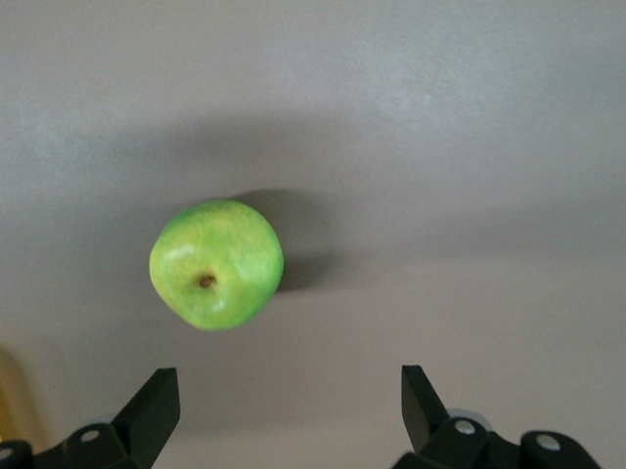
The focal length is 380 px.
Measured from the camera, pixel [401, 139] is 0.258 metres away.
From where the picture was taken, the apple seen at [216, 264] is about 0.222 metres away.
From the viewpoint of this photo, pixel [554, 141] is 0.256 metres away.
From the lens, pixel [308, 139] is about 0.260 metres away.
